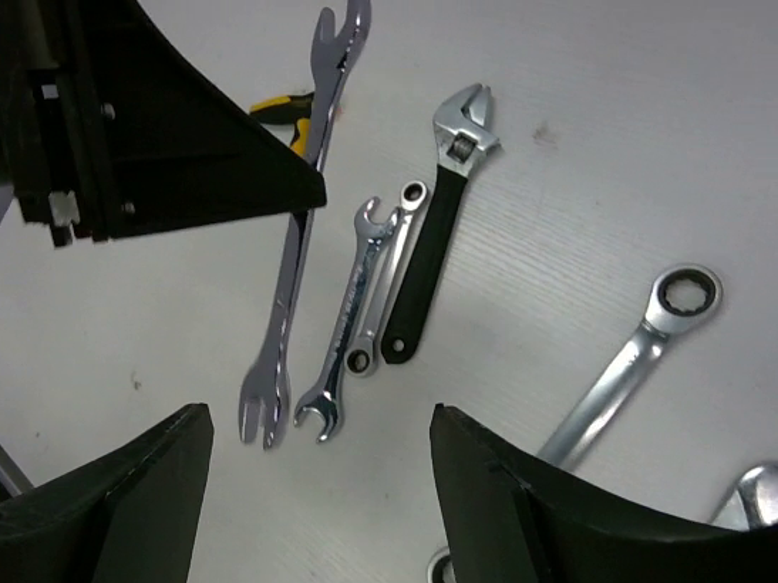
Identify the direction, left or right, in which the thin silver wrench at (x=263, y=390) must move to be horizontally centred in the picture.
right
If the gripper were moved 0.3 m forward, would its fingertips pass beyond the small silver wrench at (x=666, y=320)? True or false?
True.
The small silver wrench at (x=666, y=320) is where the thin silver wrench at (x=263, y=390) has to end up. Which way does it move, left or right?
right
